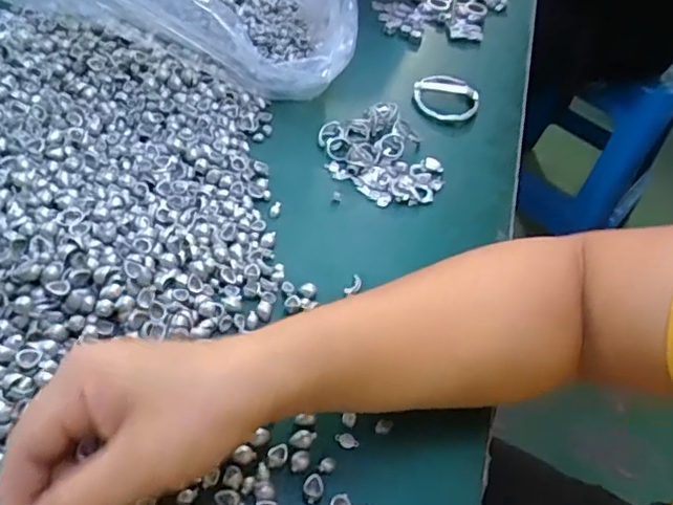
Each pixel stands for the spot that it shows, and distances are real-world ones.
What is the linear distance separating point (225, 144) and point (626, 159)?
39.80 inches

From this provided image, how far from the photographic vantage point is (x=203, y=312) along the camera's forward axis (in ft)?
1.193

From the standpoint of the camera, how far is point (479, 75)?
1.877ft

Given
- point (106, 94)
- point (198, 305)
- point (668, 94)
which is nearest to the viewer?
point (198, 305)

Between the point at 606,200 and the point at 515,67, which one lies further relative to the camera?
the point at 606,200

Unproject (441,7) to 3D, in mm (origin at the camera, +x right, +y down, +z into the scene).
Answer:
(109, -253, 631)

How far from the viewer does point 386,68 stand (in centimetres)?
57.7

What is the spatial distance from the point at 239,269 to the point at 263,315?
36 mm

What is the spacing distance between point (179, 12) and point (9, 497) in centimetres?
40.6

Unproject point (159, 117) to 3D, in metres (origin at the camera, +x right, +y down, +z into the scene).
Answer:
(-0.134, -0.102, 0.464)

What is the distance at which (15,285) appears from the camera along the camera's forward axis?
13.53 inches

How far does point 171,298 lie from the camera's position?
36.4 cm

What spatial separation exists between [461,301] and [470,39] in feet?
1.303

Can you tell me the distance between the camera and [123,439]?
0.226 m

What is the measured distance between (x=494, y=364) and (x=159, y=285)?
19.8 cm

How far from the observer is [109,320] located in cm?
35.0

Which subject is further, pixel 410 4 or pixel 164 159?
pixel 410 4

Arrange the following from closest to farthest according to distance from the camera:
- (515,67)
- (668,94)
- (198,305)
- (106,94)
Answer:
(198,305) → (106,94) → (515,67) → (668,94)

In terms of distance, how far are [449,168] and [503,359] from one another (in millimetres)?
212

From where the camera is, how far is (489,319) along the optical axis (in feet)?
1.005

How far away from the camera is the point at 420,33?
1.986 feet

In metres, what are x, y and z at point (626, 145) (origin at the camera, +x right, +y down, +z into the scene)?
(0.560, -0.207, 1.180)

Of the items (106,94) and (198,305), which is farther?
(106,94)
